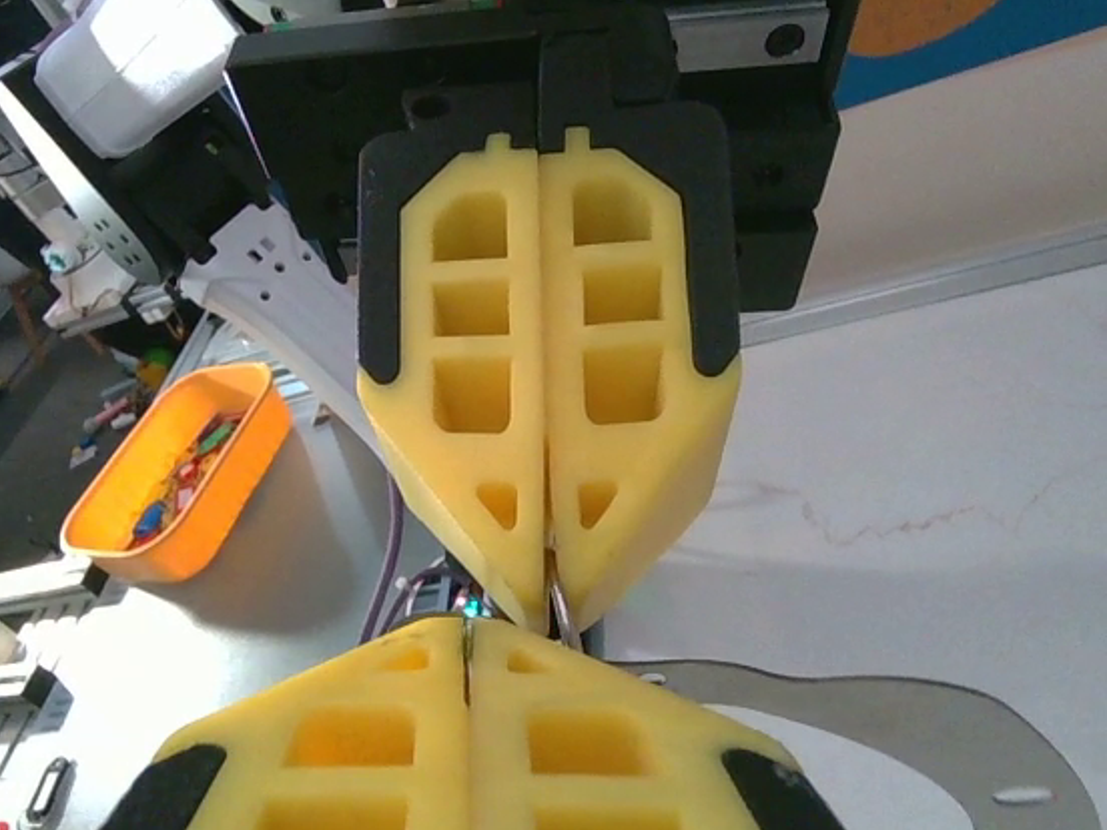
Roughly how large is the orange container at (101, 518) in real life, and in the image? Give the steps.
True size ~ 24.5 cm
Opposite edges: (114, 571), (264, 366)
Apparent size = sqrt((264 - 114)**2 + (571 - 366)**2) = 254 px
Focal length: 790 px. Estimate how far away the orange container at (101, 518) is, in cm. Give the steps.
Distance = focal length * true size / apparent size = 790 * 24.5 / 254 = 76.2 cm
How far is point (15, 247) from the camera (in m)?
1.410
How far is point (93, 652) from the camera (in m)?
0.712
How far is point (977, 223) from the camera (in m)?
0.671
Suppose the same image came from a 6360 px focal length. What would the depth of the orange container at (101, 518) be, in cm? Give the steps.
Distance = focal length * true size / apparent size = 6360 * 24.5 / 254 = 613.5 cm
